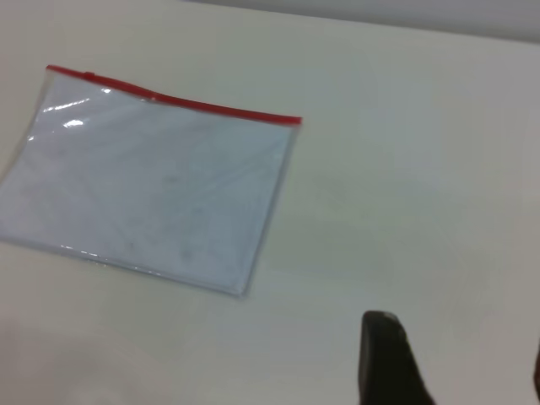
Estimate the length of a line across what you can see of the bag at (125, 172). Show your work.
Physical size ≈ 31.4 cm
Edges: (18, 147), (273, 208)
Apparent size = √((273 − 18)² + (208 − 147)²) = 262 px
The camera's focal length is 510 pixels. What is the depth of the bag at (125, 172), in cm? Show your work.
Distance = focal length × physical size / apparent size = 510 × 31.4 / 262 = 61.1 cm
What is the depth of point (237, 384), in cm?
46.6
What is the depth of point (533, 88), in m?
0.627
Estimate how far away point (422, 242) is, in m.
0.529
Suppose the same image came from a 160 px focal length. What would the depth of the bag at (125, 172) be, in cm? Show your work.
Distance = focal length × physical size / apparent size = 160 × 31.4 / 262 = 19.2 cm
